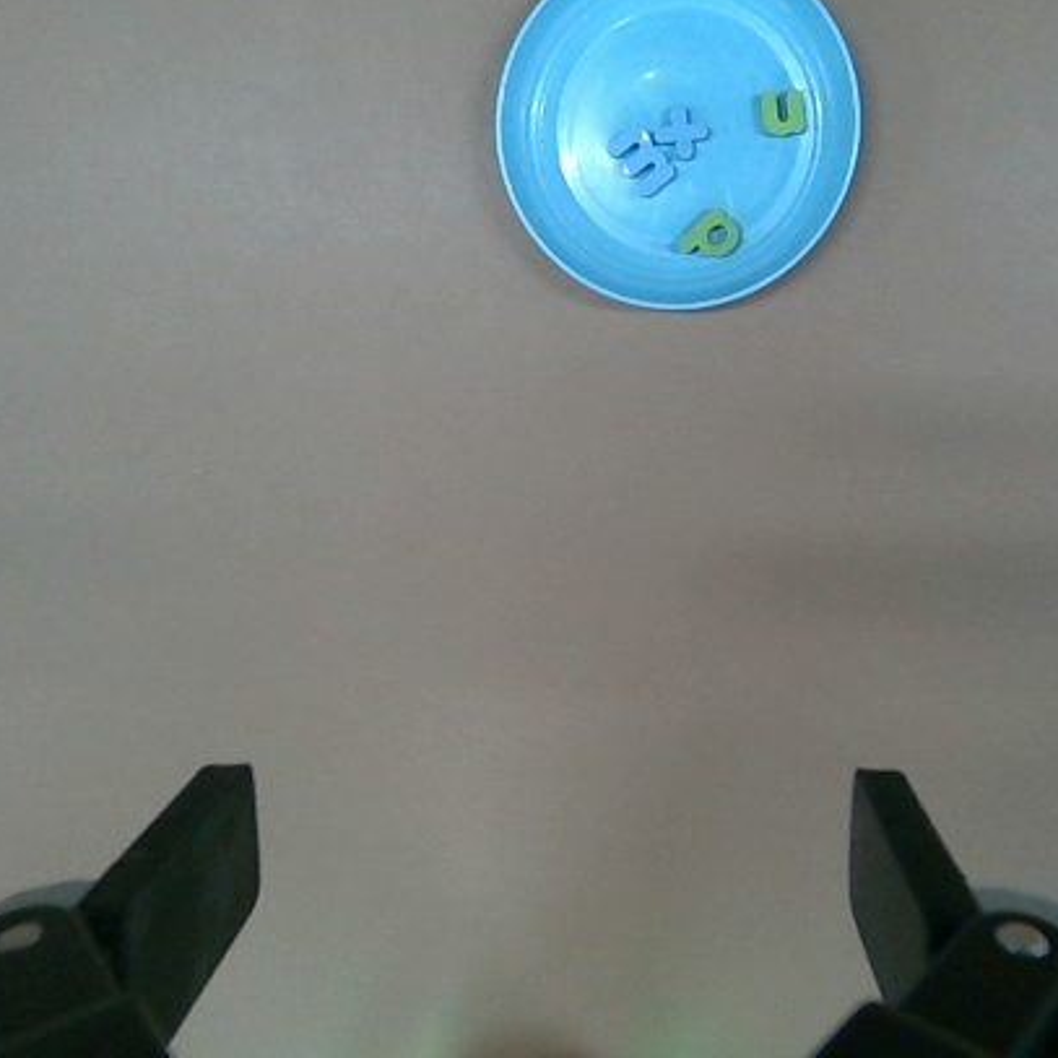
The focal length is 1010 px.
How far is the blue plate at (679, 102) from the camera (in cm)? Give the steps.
Actual span ≈ 19.9 cm
Opposite edges: (497, 122), (859, 122)
Apparent span = 859 - 497 = 362 px
Distance = focal length · actual span / apparent span = 1010 · 19.9 / 362 = 55.5 cm
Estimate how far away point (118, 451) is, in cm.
61.4
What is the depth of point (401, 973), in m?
0.668
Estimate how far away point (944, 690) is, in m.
0.623
